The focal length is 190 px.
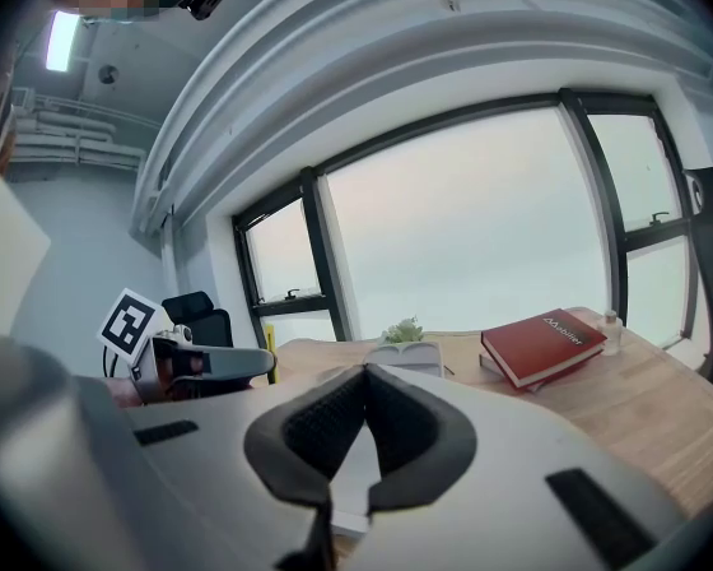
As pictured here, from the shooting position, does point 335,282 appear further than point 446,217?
Yes

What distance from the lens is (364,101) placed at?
63.9 centimetres

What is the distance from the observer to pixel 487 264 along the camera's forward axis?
0.85 meters

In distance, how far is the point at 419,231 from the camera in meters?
0.97

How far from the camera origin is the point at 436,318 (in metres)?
1.02

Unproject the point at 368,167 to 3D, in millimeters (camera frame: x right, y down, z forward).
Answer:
(66, -695, 1015)

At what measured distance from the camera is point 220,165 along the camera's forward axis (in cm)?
106.6

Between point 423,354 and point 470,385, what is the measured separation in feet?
0.43

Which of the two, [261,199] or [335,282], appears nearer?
[335,282]

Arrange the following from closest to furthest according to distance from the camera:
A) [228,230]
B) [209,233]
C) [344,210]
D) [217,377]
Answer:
1. [217,377]
2. [344,210]
3. [209,233]
4. [228,230]

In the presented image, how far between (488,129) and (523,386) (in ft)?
3.81

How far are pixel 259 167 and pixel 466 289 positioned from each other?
4.484 feet

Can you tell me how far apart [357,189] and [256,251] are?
1.02m

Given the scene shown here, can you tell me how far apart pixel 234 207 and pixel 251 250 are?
39.0 centimetres

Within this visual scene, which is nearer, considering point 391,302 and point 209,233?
point 391,302

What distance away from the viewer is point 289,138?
0.84 meters

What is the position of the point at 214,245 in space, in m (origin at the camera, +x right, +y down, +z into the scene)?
(-1.166, -0.313, 1.364)

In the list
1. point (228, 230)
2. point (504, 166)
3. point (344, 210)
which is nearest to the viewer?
point (504, 166)

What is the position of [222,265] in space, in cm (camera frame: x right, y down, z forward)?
(-111.1, -15.0, 141.3)

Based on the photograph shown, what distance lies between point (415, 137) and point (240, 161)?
111.5 cm

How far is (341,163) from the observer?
3.439 feet

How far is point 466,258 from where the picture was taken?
2.919 feet

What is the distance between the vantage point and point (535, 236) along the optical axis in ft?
2.34
